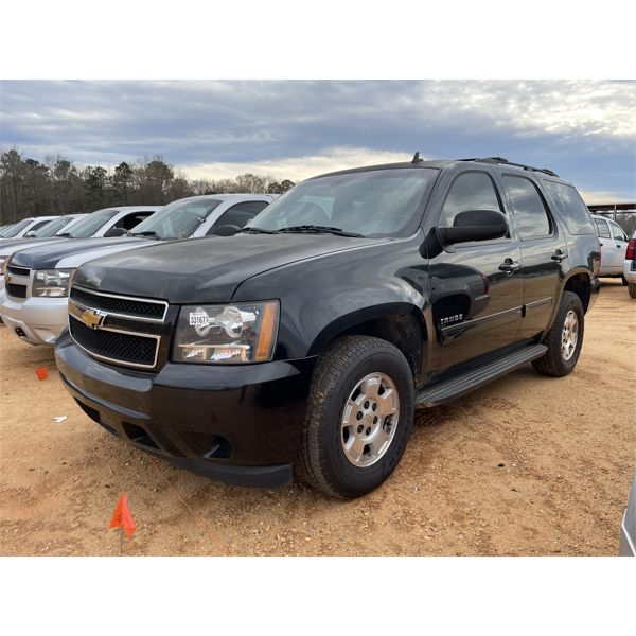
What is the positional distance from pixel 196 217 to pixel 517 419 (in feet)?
14.3

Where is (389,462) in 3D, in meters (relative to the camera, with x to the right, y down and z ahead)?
(0.39, 0.80, 2.77)

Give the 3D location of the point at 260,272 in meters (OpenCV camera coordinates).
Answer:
(-0.27, -0.21, 2.36)

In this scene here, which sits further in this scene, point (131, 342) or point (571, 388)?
point (571, 388)

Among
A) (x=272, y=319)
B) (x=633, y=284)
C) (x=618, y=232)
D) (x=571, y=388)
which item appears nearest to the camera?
(x=272, y=319)

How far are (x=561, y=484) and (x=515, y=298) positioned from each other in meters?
1.47

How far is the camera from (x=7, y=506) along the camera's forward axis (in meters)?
2.72

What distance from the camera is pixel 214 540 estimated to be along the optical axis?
2.39 metres

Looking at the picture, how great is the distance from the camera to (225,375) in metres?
2.17

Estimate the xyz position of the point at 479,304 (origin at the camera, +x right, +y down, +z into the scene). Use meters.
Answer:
(1.10, -0.09, 3.43)

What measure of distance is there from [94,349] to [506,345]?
9.75ft

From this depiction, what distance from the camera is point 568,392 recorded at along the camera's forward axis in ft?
14.7

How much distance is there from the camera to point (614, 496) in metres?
2.77

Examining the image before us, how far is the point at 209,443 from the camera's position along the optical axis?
2.25m

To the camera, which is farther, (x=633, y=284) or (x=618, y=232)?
(x=618, y=232)

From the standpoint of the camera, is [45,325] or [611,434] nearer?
[611,434]

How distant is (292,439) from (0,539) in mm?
1500

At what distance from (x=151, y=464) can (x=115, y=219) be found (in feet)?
20.2

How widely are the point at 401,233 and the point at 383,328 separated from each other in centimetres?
61

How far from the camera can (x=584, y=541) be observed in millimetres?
2377

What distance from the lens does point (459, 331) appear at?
10.7ft

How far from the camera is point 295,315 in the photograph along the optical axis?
2297 millimetres

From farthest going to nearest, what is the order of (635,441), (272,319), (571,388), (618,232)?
(618,232) > (571,388) > (635,441) > (272,319)
